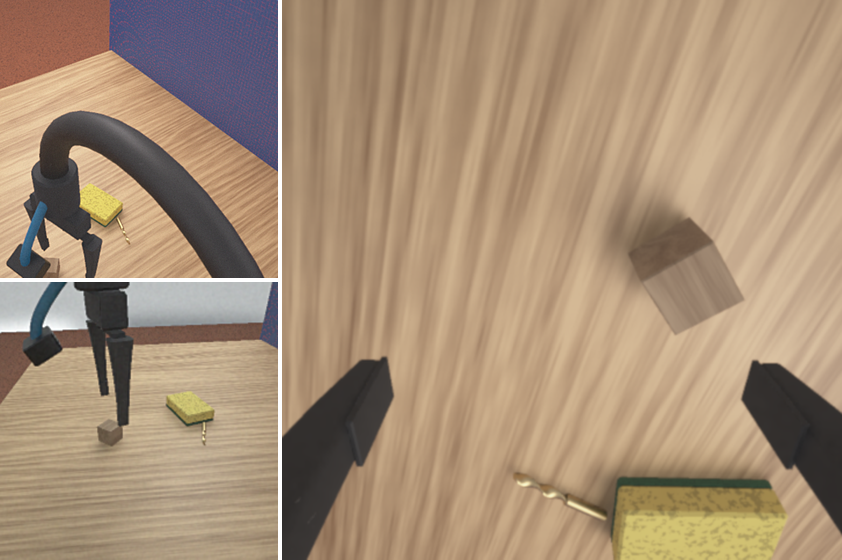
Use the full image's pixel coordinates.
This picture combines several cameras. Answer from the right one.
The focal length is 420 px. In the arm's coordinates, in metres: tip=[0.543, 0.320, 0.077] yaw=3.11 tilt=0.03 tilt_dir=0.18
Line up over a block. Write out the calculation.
Block: pixel (685, 276)
Going straight down, the gripper lands at: (560, 250)
Offset right in the image ~ 0.050 m
Offset up in the image ~ 0.004 m
Image right, in the arm's axes = (cos(yaw), sin(yaw)) = (cos(3.11), sin(3.11)) = (-1.000, 0.032)
Image up, in the arm's axes = (-sin(yaw), cos(yaw)) = (-0.032, -1.000)
Move = offset right * image right + offset up * image up = 0.050 * (-1.000, 0.032) + 0.004 * (-0.032, -1.000) = (-0.050, -0.002) m
Goal = tip + move = (0.543, 0.320) + (-0.050, -0.002) = (0.493, 0.318) m
Length of the move = sqrt((-0.050)**2 + (-0.002)**2) = 0.050 m
Lined up before the move (within 0.02 m)? 0.050 >= 0.02, so no
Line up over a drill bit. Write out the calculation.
Drill bit: pixel (565, 498)
Going straight down, the gripper lands at: (560, 250)
Offset right in the image ~ 0.009 m
Offset up in the image ~ -0.171 m
Image right, in the arm's axes = (cos(yaw), sin(yaw)) = (cos(3.11), sin(3.11)) = (-1.000, 0.032)
Image up, in the arm's axes = (-sin(yaw), cos(yaw)) = (-0.032, -1.000)
Move = offset right * image right + offset up * image up = 0.009 * (-1.000, 0.032) + (-0.171) * (-0.032, -1.000) = (-0.004, 0.171) m
Goal = tip + move = (0.543, 0.320) + (-0.004, 0.171) = (0.539, 0.491) m
Length of the move = sqrt((-0.004)**2 + 0.171**2) = 0.171 m
Lined up before the move (within 0.02 m)? 0.171 >= 0.02, so no
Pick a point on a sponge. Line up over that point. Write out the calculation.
Sponge: pixel (695, 519)
Going straight down, the gripper lands at: (560, 250)
Offset right in the image ~ 0.085 m
Offset up in the image ~ -0.158 m
Image right, in the arm's axes = (cos(yaw), sin(yaw)) = (cos(3.11), sin(3.11)) = (-1.000, 0.032)
Image up, in the arm's axes = (-sin(yaw), cos(yaw)) = (-0.032, -1.000)
Move = offset right * image right + offset up * image up = 0.085 * (-1.000, 0.032) + (-0.158) * (-0.032, -1.000) = (-0.080, 0.161) m
Goal = tip + move = (0.543, 0.320) + (-0.080, 0.161) = (0.463, 0.481) m
Length of the move = sqrt((-0.080)**2 + 0.161**2) = 0.180 m
Lined up before the move (within 0.02 m)? 0.180 >= 0.02, so no
